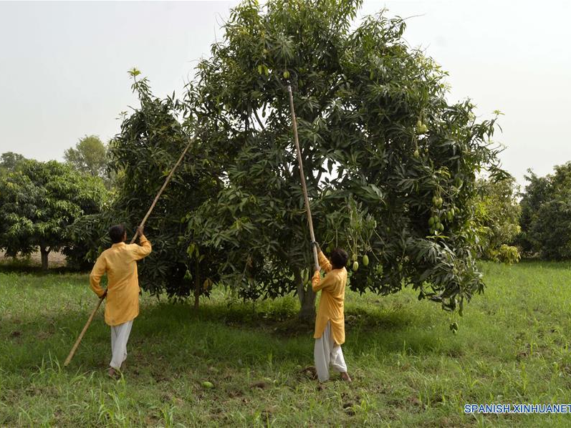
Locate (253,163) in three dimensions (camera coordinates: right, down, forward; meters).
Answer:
(-0.37, -0.59, 5.70)

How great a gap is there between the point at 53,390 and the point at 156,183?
288 centimetres

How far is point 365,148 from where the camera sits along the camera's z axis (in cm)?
570

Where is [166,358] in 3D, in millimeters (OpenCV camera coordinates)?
(-1334, 1619, 5505)

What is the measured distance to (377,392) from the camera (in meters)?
4.60

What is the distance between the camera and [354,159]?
5.42m

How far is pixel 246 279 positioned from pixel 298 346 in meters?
1.10

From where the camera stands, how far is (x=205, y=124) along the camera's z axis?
6515mm

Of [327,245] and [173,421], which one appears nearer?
[173,421]

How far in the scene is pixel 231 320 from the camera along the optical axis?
735cm

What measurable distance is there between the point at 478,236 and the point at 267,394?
3.73 m

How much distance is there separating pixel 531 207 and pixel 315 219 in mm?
18567

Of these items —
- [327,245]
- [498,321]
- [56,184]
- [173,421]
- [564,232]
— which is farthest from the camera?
[564,232]

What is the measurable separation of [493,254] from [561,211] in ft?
18.3

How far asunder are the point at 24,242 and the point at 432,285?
11421mm

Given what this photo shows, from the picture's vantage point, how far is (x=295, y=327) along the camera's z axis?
6.73 m

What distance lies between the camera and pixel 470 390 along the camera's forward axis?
455 centimetres

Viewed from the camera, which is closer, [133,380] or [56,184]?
[133,380]

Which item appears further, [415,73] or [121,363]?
[415,73]

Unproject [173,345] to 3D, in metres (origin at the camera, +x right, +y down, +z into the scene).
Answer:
(-1.34, 1.57, 5.87)

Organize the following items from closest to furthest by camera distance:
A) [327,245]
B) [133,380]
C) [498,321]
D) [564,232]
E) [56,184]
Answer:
[133,380] → [327,245] → [498,321] → [56,184] → [564,232]

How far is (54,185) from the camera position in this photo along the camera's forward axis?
44.5ft

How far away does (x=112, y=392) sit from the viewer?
4.40 meters
